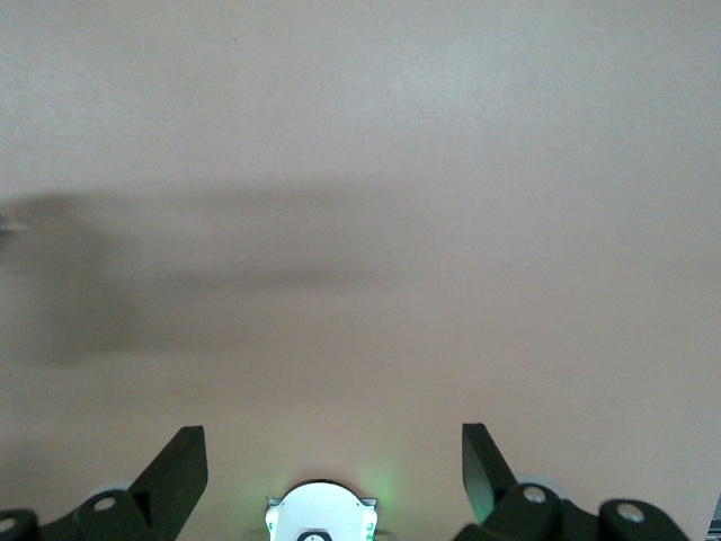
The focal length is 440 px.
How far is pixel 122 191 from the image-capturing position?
0.580 m

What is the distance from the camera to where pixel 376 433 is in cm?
70.3

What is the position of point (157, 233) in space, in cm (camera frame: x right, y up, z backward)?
(-28.4, 5.3, -59.8)

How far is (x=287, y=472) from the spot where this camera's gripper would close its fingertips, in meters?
0.641

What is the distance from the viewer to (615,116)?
546 millimetres

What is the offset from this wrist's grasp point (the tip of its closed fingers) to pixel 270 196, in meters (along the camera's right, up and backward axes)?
(-0.113, 0.161, -0.418)

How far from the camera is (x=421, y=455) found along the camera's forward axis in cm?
71.7

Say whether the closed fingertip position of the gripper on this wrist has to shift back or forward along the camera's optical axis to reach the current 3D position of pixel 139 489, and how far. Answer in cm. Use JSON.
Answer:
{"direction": "back", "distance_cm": 4.9}

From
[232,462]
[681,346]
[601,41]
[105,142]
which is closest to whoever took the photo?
[601,41]

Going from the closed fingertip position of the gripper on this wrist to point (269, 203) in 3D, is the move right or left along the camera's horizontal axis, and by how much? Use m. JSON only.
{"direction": "left", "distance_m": 0.115}

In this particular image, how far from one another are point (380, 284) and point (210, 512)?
0.517 m

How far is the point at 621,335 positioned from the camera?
25.36 inches

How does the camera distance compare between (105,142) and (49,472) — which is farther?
(49,472)

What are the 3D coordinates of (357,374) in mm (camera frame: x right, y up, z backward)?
(-9, -157, -668)

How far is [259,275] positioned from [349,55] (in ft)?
1.020

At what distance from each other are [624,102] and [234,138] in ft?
1.621

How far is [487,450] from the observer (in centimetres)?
12.6

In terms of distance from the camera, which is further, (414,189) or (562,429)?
(562,429)

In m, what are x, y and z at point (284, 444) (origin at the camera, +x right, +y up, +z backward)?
(-0.129, -0.282, -0.711)

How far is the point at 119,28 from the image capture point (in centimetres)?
51.7

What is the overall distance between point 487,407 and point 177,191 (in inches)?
21.95

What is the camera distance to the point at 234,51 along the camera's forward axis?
52.5 centimetres

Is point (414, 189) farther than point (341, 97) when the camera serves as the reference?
Yes

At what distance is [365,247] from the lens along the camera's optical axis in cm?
60.4

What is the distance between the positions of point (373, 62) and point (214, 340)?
1.459 ft

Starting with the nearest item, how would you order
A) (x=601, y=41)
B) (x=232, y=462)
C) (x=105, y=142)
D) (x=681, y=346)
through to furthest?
(x=601, y=41)
(x=105, y=142)
(x=681, y=346)
(x=232, y=462)

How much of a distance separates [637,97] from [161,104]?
596 millimetres
